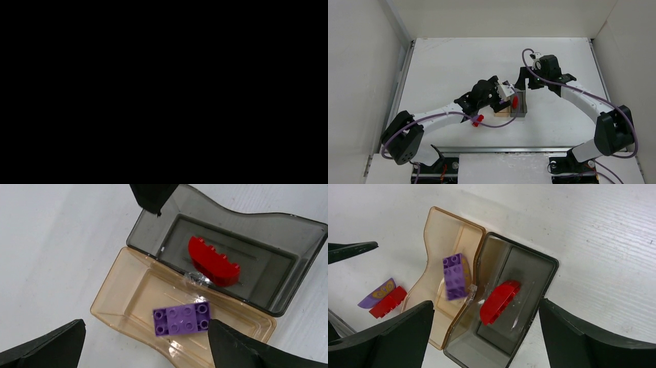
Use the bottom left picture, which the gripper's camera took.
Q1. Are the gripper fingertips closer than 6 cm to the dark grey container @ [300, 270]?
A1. nope

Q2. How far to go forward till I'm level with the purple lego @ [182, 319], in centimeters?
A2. 4.8 cm

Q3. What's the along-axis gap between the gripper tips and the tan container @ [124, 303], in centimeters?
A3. 9.2 cm

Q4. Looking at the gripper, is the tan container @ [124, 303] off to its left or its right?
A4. left

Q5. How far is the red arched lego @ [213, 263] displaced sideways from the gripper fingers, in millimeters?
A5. right 67 mm

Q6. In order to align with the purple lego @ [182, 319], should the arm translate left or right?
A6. right

